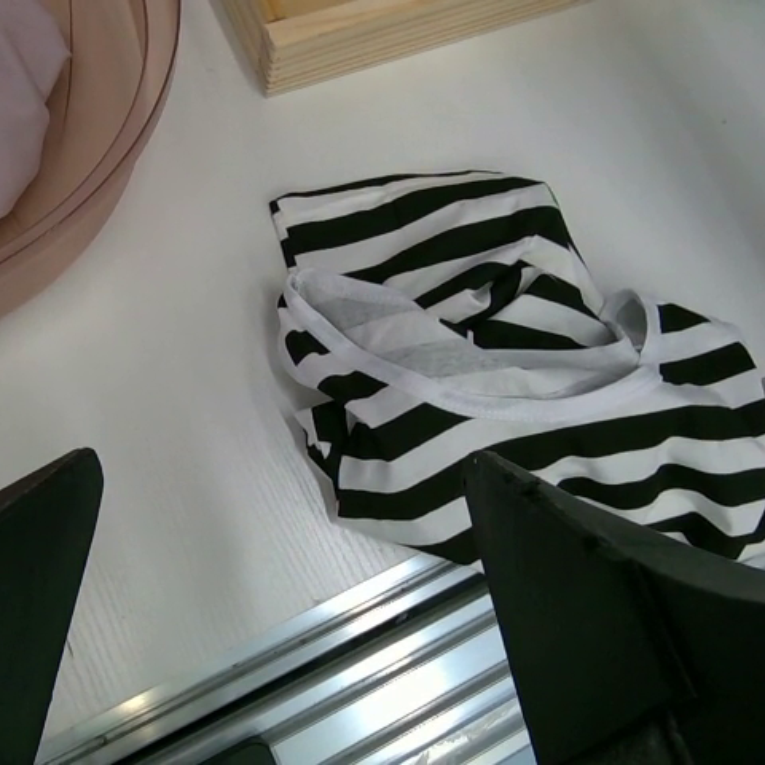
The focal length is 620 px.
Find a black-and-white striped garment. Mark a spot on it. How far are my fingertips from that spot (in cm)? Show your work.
Where the fingertips would meet: pixel (287, 469), depth ≈ 14.9 cm
Black-and-white striped garment: pixel (450, 325), depth ≈ 37.3 cm
Ahead = object depth - fingertip depth = 37.3 - 14.9 = 22.4 cm
Right of the fingertips ≈ 9.5 cm
Down from the fingertips ≈ -5.7 cm
Straight-line distance = √(ahead² + right² + down²) = √(22.4² + 9.5² + (-5.7)²) = 25.0 cm
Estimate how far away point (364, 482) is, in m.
0.341
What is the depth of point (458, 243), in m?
0.392
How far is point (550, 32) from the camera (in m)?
0.470
